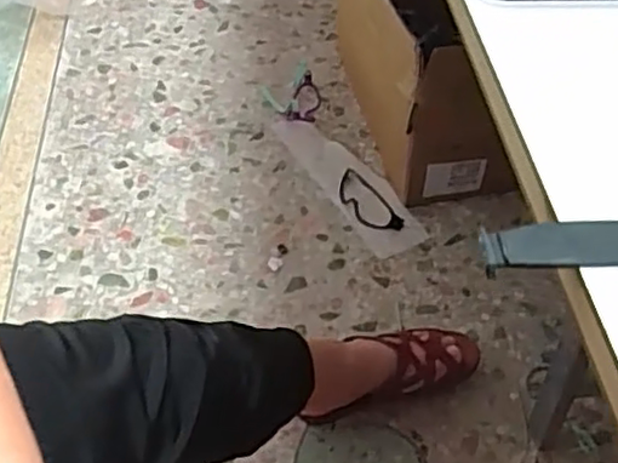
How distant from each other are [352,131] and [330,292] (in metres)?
0.37

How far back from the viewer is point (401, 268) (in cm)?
120.0

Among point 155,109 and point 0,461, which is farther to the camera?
point 155,109

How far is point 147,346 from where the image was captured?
1.959 feet

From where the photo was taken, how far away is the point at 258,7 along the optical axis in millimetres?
1684

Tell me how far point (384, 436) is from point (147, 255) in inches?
18.26

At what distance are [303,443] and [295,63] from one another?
0.81m

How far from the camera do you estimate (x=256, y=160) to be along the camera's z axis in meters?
1.36

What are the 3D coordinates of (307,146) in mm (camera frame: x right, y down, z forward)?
(-3, -152, 1381)

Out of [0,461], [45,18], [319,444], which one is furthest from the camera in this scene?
[45,18]

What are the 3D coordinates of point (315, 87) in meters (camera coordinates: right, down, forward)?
(0.013, -0.278, 1.498)

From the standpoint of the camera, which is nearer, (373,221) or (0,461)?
(0,461)

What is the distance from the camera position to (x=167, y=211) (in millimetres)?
1290

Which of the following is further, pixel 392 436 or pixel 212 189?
pixel 212 189

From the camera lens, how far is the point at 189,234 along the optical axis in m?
1.25

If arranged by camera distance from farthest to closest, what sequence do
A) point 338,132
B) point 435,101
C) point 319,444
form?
point 338,132, point 435,101, point 319,444

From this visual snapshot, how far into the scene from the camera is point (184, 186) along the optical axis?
1.32 metres

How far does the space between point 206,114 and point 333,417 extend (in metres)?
0.66

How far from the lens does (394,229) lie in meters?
1.25

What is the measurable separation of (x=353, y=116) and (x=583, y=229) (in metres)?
1.24

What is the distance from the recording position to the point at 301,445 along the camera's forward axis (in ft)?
3.30

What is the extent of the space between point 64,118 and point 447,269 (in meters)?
0.76

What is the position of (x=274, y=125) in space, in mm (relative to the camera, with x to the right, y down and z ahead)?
(-63, -194, 1419)
